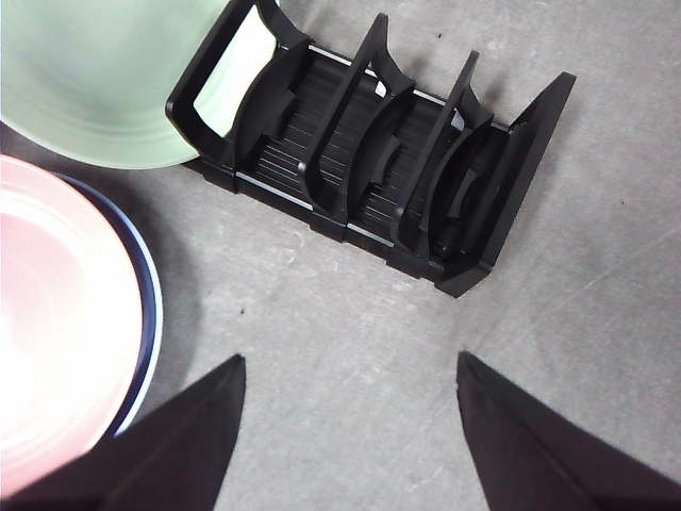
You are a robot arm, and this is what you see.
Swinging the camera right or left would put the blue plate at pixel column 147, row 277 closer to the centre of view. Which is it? left
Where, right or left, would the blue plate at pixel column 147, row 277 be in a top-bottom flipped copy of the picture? left
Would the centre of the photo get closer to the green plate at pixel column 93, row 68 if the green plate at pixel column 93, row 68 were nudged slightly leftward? no
